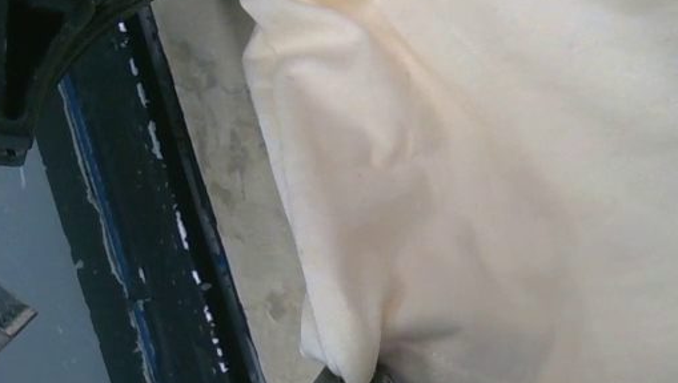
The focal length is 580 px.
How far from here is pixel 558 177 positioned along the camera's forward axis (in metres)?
0.15

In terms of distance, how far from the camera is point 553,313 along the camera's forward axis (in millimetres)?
159

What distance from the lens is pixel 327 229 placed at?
14.6 centimetres

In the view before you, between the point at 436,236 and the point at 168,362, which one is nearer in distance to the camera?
the point at 436,236

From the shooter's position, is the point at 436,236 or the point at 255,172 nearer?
the point at 436,236

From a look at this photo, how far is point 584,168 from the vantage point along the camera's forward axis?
15.0cm

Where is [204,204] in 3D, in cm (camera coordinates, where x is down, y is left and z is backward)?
(0.7, 6.5, -28.7)

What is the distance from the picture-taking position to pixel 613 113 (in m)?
0.14

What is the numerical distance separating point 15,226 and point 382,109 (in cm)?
33.2

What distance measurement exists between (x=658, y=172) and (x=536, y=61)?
42mm

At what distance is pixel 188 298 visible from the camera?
0.29 m

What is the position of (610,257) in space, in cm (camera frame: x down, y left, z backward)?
(1.8, -7.3, -15.1)

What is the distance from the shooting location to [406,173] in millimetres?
164

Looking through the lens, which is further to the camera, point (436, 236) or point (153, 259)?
point (153, 259)

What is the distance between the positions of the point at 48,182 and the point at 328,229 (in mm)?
271

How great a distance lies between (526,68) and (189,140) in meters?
0.18

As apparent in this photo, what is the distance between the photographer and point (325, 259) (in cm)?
14.0
